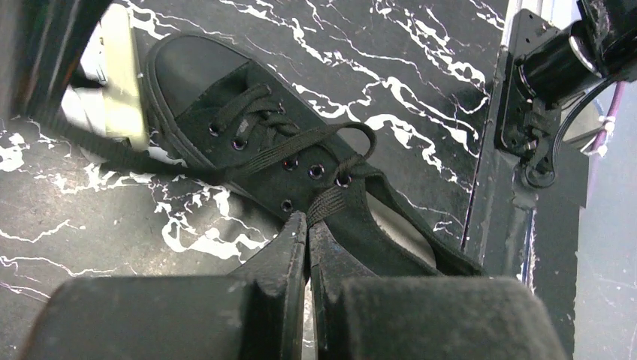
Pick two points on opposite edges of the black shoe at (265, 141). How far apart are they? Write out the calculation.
Physical size ≈ 23.4 cm
Endpoints: (144, 68), (481, 271)
Apparent size = √((481 − 144)² + (271 − 68)²) = 393 px
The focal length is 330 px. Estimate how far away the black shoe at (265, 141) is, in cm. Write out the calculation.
Distance = focal length × physical size ÷ apparent size = 330 × 23.4 ÷ 393 = 19.6 cm
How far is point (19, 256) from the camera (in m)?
0.183
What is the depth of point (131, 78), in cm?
20.3
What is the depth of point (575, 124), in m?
0.357
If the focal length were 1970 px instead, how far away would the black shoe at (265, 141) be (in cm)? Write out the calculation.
Distance = focal length × physical size ÷ apparent size = 1970 × 23.4 ÷ 393 = 117.3 cm
